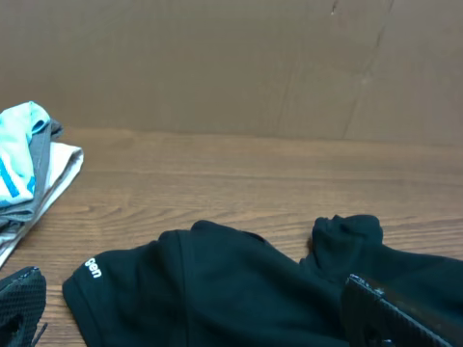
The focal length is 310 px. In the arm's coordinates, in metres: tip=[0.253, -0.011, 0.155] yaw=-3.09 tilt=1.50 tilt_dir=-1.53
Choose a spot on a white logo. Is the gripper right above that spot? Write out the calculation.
White logo: at (91, 263)
Spot straight below the gripper: below the picture
Offset right in the picture ≈ -0.080 m
Offset up in the picture ≈ 0.135 m
Picture right, in the arm's axes = (cos(yaw), sin(yaw)) = (cos(-3.09), sin(-3.09)) = (-0.999, -0.052)
Picture up, in the arm's axes = (-sin(yaw), cos(yaw)) = (0.052, -0.999)
Move = offset right × picture right + offset up × picture up = -0.080 × (-0.999, -0.052) + 0.135 × (0.052, -0.999) = (0.087, -0.131) m
Goal = tip + move = (0.253, -0.011) + (0.087, -0.131) = (0.340, -0.142) m
Length of the move = √(0.087² + (-0.131)²) = 0.157 m
Lined up (within 0.02 m)? 0.157 ≥ 0.02, so no
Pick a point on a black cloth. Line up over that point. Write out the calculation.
Black cloth: at (204, 288)
Spot straight below the gripper: below the picture
Offset right in the picture ≈ 0.016 m
Offset up in the picture ≈ 0.080 m
Picture right, in the arm's axes = (cos(yaw), sin(yaw)) = (cos(-3.09), sin(-3.09)) = (-0.999, -0.052)
Picture up, in the arm's axes = (-sin(yaw), cos(yaw)) = (0.052, -0.999)
Move = offset right × picture right + offset up × picture up = 0.016 × (-0.999, -0.052) + 0.080 × (0.052, -0.999) = (-0.012, -0.081) m
Goal = tip + move = (0.253, -0.011) + (-0.012, -0.081) = (0.241, -0.092) m
Length of the move = √((-0.012)² + (-0.081)²) = 0.082 m
Lined up before the move (within 0.02 m)? 0.082 ≥ 0.02, so no
